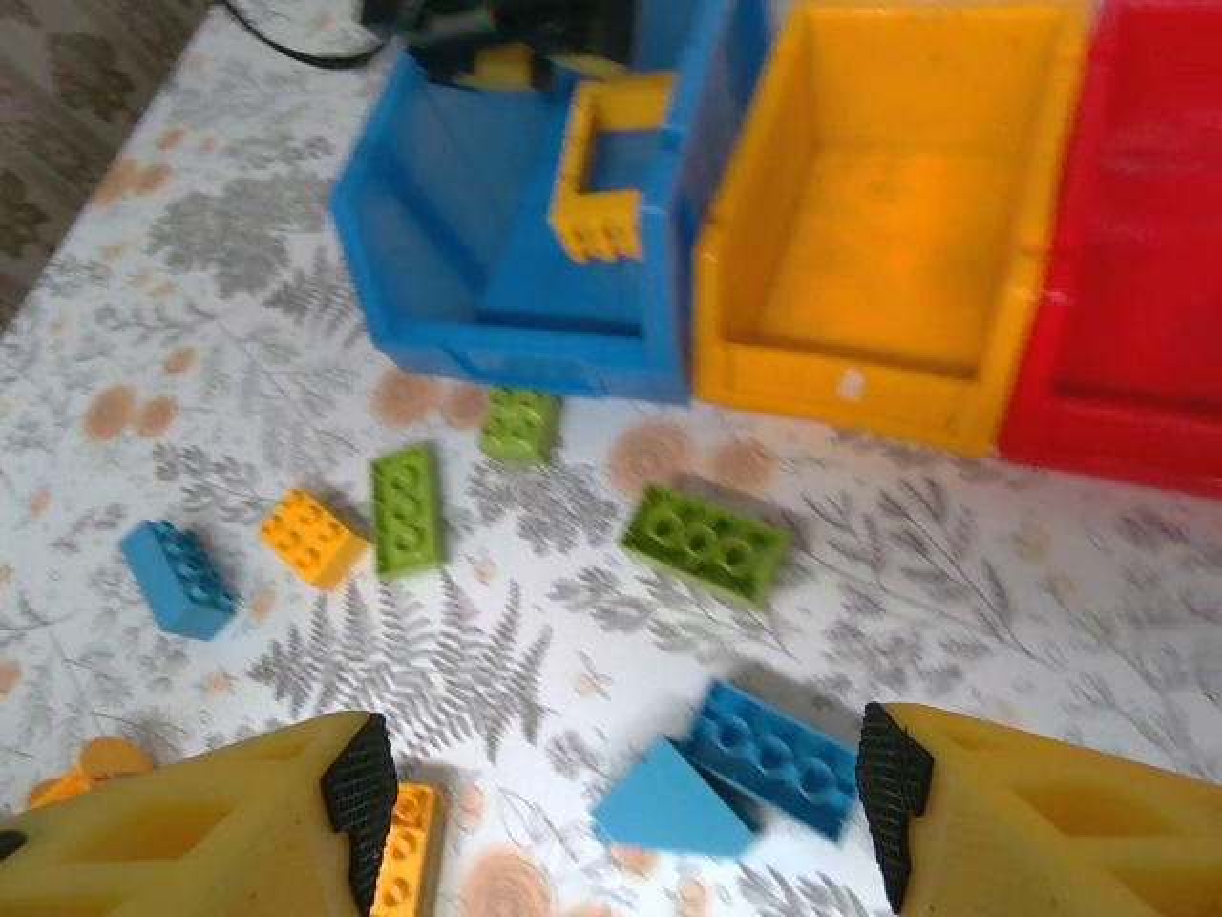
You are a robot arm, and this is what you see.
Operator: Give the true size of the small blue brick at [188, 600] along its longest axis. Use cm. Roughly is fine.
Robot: 7 cm
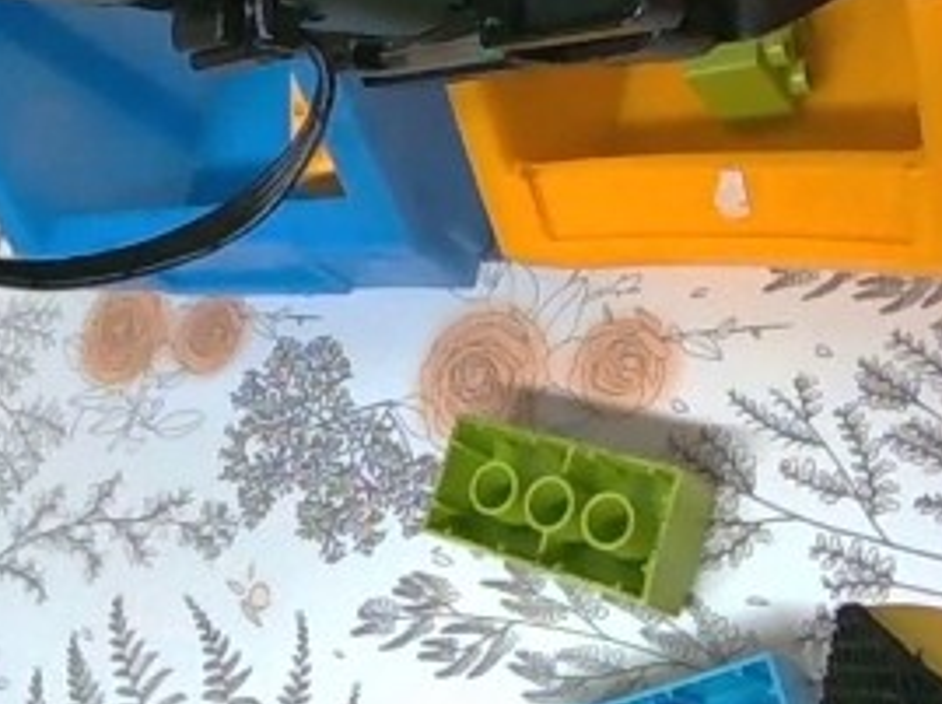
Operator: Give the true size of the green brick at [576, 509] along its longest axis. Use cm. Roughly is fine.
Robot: 7 cm
